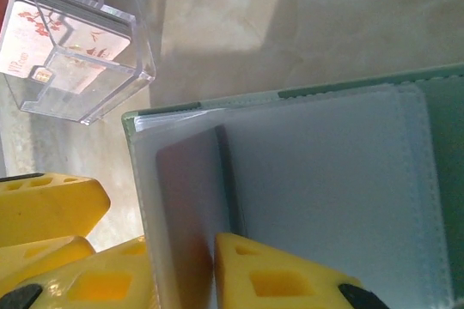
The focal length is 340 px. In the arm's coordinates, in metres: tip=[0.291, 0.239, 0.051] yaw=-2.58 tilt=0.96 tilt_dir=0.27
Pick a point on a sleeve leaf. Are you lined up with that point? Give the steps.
Sleeve leaf: at (185, 205)
Where the gripper would land if lowered vertically: (262, 218)
Error right in the image ≈ 0.003 m
Error up in the image ≈ 0.016 m
Image right, in the arm's axes = (cos(yaw), sin(yaw)) = (cos(-2.58), sin(-2.58)) = (-0.846, -0.533)
Image up, in the arm's axes = (-sin(yaw), cos(yaw)) = (0.533, -0.846)
Move = error right × image right + error up × image up = 0.003 × (-0.846, -0.533) + 0.016 × (0.533, -0.846) = (0.006, -0.015) m
Target = tip + move = (0.291, 0.239) + (0.006, -0.015) = (0.297, 0.224) m
Length of the move = √(0.006² + (-0.015)²) = 0.016 m
Lined up (within 0.02 m)? 0.016 < 0.02, so yes
